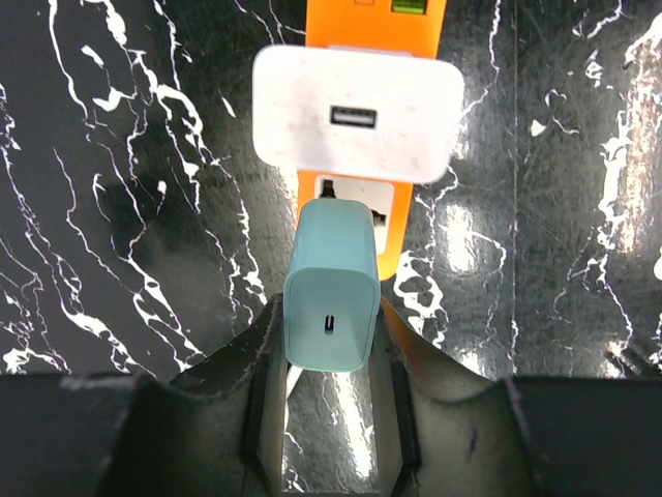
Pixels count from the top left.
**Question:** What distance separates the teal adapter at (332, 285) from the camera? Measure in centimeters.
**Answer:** around 11.1 centimeters

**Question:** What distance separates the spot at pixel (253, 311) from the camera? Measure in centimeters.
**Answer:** around 24.8 centimeters

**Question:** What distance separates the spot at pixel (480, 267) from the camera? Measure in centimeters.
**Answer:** around 21.5 centimeters

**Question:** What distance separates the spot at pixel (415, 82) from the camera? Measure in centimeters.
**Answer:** around 9.9 centimeters

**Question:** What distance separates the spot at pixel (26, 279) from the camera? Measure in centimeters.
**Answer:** around 26.1 centimeters

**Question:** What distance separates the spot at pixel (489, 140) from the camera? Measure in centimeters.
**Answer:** around 18.6 centimeters

